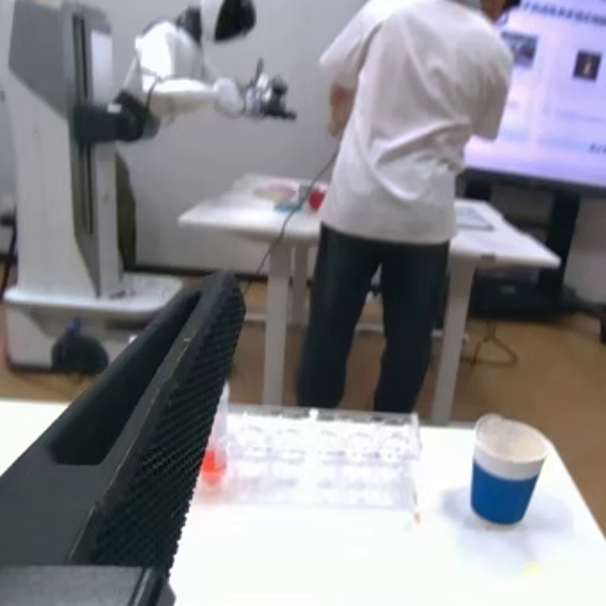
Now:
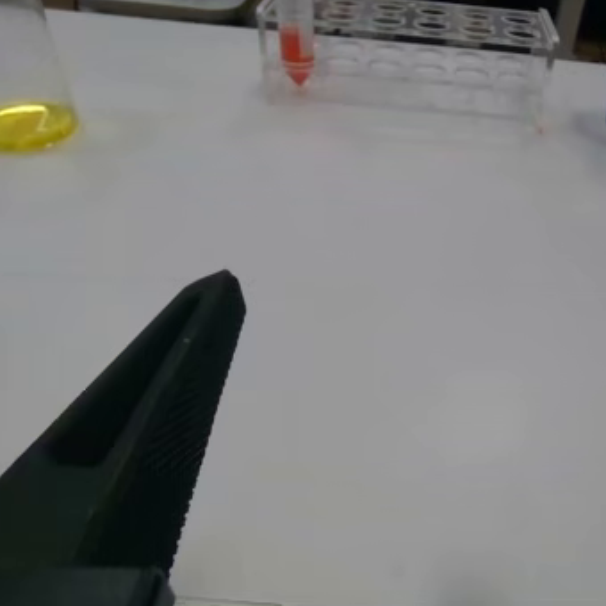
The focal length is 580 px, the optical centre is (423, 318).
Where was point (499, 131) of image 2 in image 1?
[382, 520]
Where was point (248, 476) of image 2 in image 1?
out of view
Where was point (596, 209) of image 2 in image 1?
out of view
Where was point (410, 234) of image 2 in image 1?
out of view
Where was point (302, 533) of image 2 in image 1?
out of view
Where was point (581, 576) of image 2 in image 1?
out of view
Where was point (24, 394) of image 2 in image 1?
out of view
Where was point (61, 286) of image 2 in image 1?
out of view
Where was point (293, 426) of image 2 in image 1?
out of view
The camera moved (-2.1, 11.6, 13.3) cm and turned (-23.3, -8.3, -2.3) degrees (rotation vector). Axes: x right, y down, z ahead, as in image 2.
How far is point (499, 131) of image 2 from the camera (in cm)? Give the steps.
Match in image 1: (382, 520)
Lens distortion: small
Without the rotation = (382, 520) rotated by (23.3, 8.3, 2.3) degrees = (464, 276)
Disparity in y = 276 - 131 = 145 px
Pixels from centre = 276 - 318 = -42 px
Depth = (focal length · move down - pixels from centre · move ahead) / disparity = (580 · 11.6 - (-42) · 13.3) / 145 = (6728 - (-558.6)) / 145 = 7286.6 / 145 = 50.3 cm
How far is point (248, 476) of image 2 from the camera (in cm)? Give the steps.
Match in image 1: out of view, so can't triangulate
Depth ≈ 24.6 cm
